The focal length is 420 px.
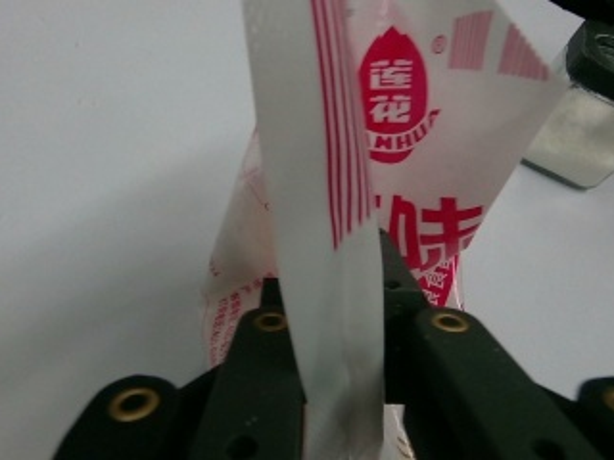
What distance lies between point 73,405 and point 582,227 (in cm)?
31.3

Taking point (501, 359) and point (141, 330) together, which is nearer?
point (501, 359)

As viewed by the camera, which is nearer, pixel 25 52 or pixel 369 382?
pixel 369 382

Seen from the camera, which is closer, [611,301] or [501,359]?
[501,359]

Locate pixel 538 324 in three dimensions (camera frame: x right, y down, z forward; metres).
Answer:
(0.126, 0.052, 0.228)

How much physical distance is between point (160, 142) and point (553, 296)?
0.800ft

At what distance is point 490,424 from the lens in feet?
0.17

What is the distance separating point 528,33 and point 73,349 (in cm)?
52.0

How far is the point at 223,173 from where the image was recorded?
234 millimetres

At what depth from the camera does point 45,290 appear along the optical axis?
6.71 inches

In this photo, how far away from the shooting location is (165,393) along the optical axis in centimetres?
6.1

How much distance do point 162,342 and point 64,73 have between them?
0.18 meters

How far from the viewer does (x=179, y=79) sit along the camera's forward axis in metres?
0.27

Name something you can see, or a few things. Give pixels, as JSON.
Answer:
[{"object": "bag", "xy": [413, 115]}]

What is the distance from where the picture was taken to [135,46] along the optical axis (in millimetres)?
280

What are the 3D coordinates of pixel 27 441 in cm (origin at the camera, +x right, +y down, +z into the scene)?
(-9.7, 7.4, 14.1)

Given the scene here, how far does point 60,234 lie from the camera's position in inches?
7.36

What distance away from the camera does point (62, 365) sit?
0.513 feet
